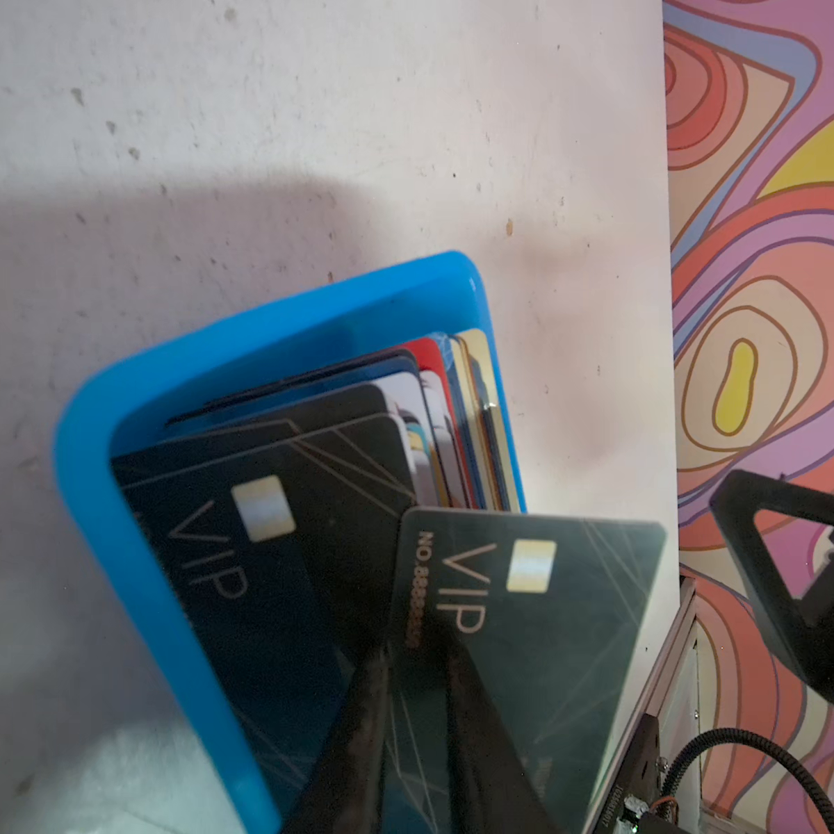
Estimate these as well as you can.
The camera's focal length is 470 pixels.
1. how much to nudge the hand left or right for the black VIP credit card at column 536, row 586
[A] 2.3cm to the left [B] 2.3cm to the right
B
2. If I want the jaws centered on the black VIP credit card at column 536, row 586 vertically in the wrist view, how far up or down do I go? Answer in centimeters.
2.0cm up
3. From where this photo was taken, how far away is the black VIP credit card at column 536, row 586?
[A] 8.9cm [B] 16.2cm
A
